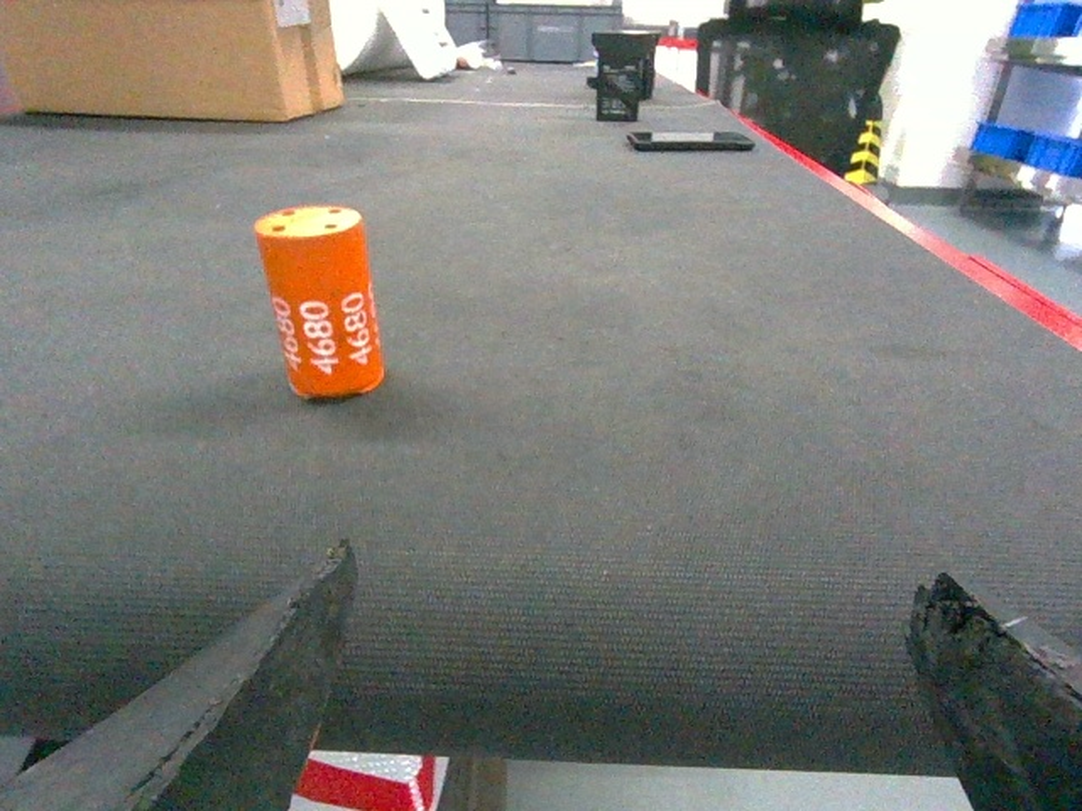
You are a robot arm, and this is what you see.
viewer distance to the orange cap at (318, 303):
29.1 cm
the orange cap at (318, 303) actual length:
8.7 cm
the orange cap at (318, 303) physical width:
4.3 cm
